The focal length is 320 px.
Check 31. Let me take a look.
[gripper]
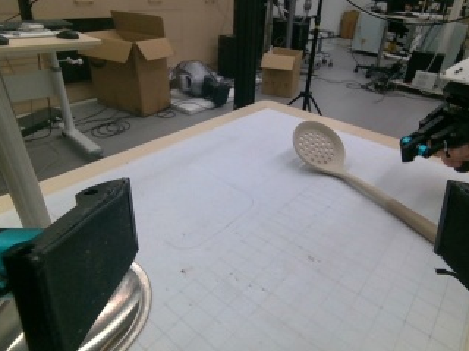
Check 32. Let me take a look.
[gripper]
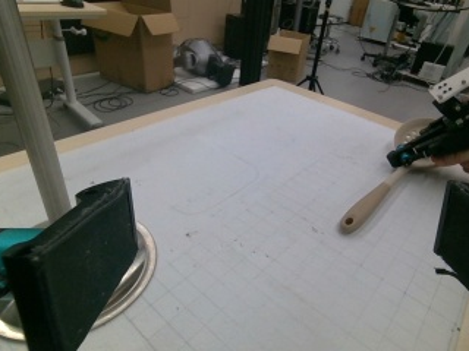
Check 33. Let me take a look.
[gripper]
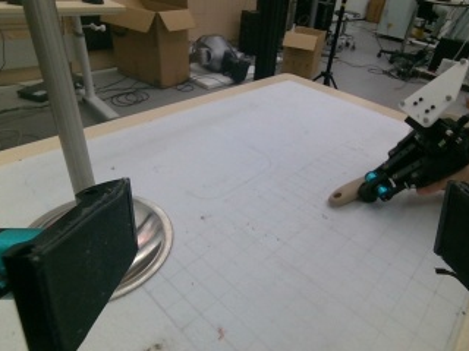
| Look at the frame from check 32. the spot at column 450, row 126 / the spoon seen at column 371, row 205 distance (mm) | 176 |
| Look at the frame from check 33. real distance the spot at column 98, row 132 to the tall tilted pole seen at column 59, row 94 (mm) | 294 |
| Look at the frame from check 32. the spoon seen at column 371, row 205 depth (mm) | 393 |
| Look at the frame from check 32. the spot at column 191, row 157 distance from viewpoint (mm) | 486 |
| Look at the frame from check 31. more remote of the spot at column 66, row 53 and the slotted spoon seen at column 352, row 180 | spot at column 66, row 53 |
